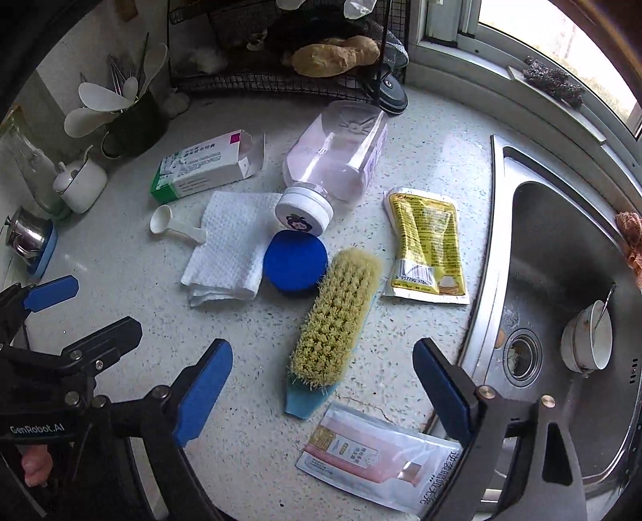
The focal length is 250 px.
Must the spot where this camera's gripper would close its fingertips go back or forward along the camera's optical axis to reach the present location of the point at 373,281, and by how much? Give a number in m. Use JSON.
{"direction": "forward", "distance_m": 0.020}

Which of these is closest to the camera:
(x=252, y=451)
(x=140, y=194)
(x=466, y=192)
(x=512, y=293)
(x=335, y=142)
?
(x=252, y=451)

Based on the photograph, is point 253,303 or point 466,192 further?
point 466,192

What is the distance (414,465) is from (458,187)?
23.8cm

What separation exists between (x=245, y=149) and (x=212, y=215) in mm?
79

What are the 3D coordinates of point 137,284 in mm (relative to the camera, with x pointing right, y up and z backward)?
(-182, -11, -191)

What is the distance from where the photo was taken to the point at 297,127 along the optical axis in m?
0.251

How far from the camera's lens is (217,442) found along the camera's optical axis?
137mm

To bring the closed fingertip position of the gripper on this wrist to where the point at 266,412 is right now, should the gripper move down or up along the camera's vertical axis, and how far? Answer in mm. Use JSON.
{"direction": "down", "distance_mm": 59}

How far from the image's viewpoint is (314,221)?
156 millimetres

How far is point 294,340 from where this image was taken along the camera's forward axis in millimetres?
163

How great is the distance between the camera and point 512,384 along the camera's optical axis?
29.3cm

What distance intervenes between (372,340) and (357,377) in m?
0.027

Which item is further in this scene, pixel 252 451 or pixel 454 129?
pixel 454 129

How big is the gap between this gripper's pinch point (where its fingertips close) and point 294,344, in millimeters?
41

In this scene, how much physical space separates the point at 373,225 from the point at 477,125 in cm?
24.7

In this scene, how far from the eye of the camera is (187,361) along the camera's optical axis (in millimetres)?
161

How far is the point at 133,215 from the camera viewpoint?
0.747 feet

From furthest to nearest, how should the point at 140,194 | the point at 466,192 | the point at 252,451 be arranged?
the point at 140,194 > the point at 466,192 > the point at 252,451

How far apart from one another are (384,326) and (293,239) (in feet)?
0.286

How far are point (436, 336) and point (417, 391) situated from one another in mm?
41

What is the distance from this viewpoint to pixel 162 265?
19.6 centimetres

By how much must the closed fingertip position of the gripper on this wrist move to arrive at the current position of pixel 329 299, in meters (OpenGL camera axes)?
(0.002, 0.021, -0.016)

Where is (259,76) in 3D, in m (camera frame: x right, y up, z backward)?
(-0.087, 0.270, -0.248)

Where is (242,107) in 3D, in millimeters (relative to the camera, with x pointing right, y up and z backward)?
(-120, 245, -288)

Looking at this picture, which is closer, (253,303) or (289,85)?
(253,303)

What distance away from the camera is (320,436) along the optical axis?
13.6 cm
